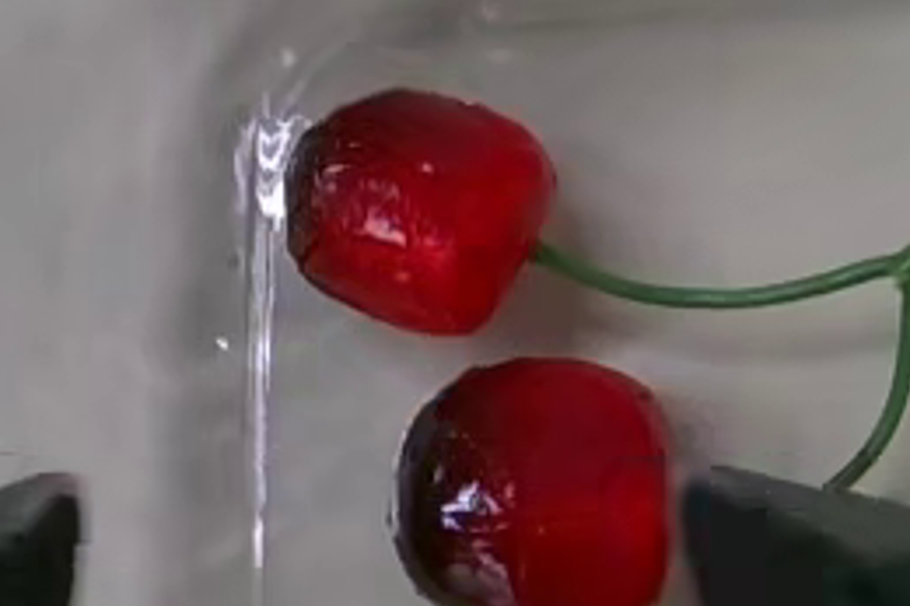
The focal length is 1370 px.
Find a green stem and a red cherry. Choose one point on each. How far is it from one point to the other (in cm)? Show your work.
Green stem: pixel (904, 267), depth: about 15.1 cm
Red cherry: pixel (421, 190), depth: about 14.4 cm
Gap in the image plane: about 5.5 cm
Depth gap = 15.1 - 14.4 = 0.7 cm
Straight-line distance = sqrt(gap in the image plane^2 + depth gap^2) = sqrt(5.5^2 + 0.7^2) = 5.5 cm
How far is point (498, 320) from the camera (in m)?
0.164
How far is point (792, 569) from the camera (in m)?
0.083
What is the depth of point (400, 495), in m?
0.152
